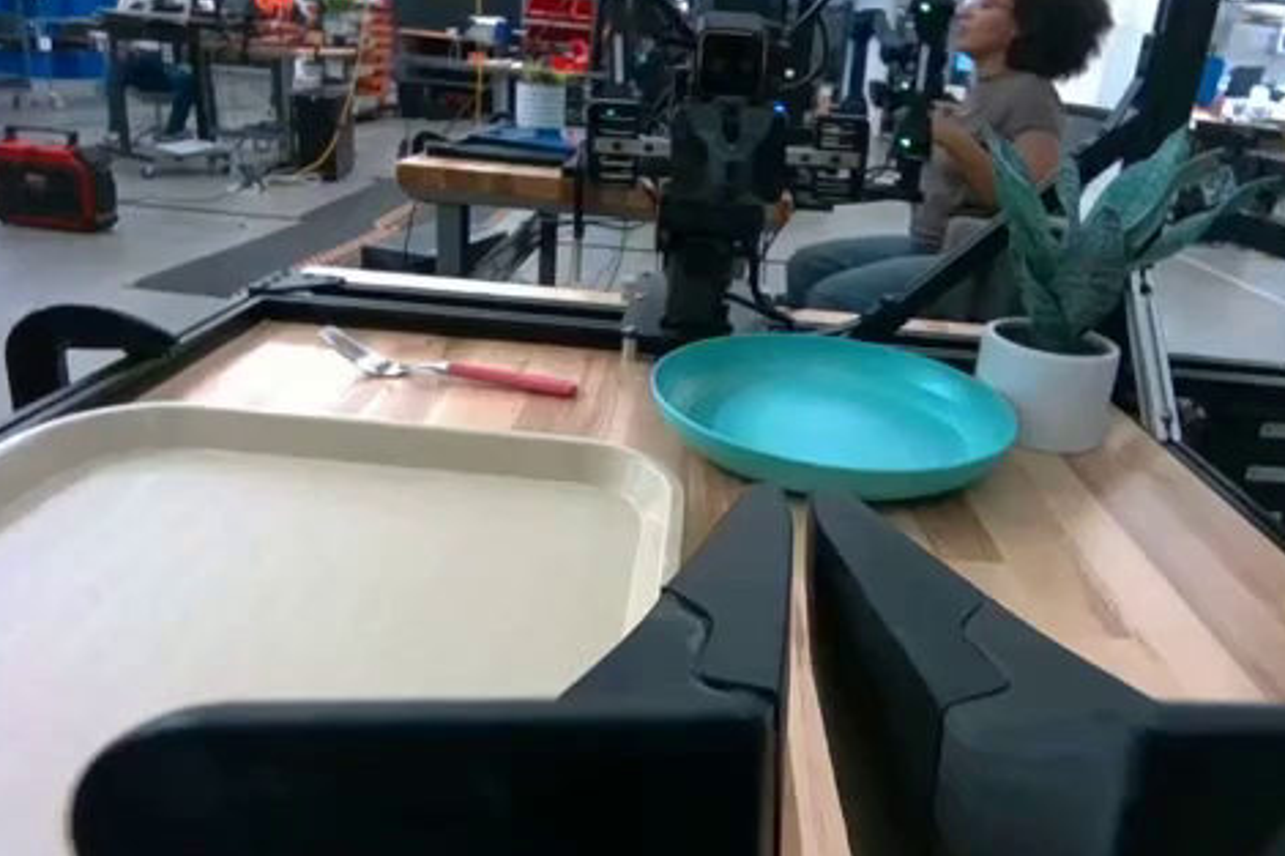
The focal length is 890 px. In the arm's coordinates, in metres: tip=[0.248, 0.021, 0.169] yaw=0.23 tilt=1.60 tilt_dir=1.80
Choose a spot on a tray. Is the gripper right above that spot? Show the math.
Tray: at (173, 556)
Spot straight below the gripper: below the image
Error right in the image ~ -0.259 m
Error up in the image ~ 0.264 m
Image right, in the arm's axes = (cos(yaw), sin(yaw)) = (cos(0.23), sin(0.23)) = (0.974, 0.228)
Image up, in the arm's axes = (-sin(yaw), cos(yaw)) = (-0.228, 0.974)
Move = error right * image right + error up * image up = -0.259 * (0.974, 0.228) + 0.264 * (-0.228, 0.974) = (-0.312, 0.198) m
Goal = tip + move = (0.248, 0.021) + (-0.312, 0.198) = (-0.064, 0.219) m
Length of the move = sqrt((-0.312)**2 + 0.198**2) = 0.370 m
Lined up (within 0.02 m)? 0.370 >= 0.02, so no
